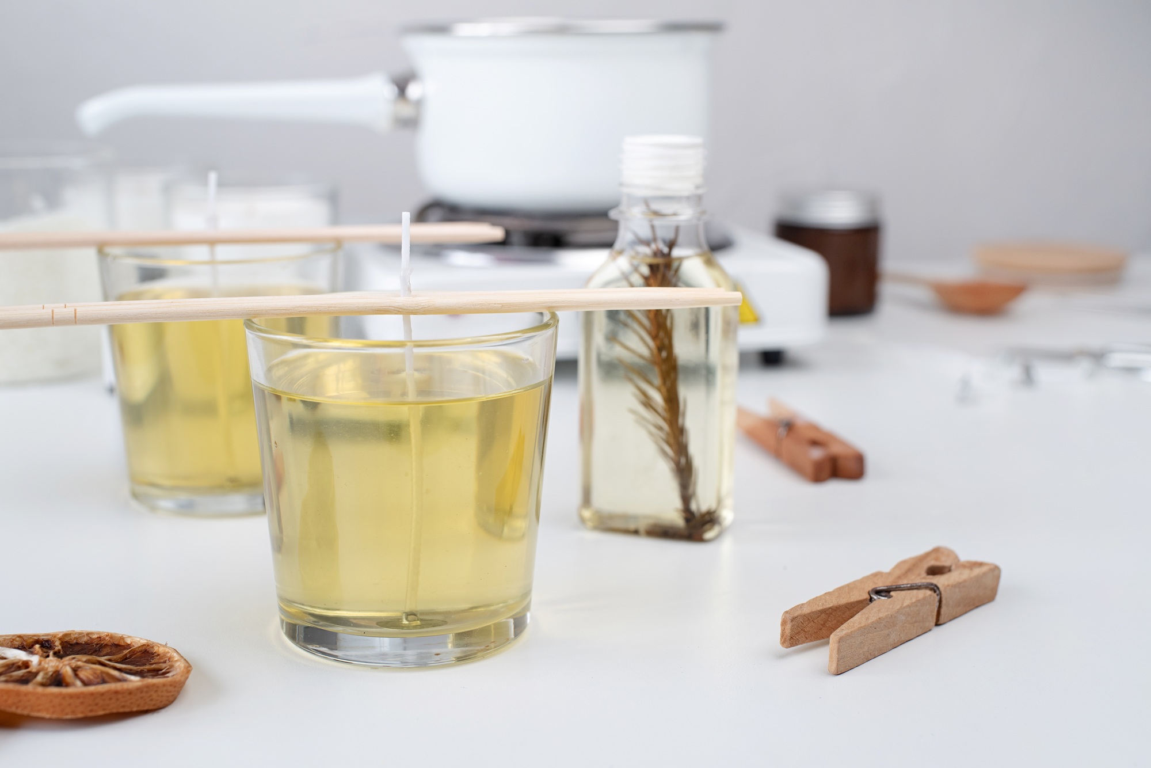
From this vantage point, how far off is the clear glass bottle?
53 centimeters.
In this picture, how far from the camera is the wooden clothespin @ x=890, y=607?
47 centimeters.
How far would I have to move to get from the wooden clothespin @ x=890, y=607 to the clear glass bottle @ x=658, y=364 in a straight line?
11 centimeters.
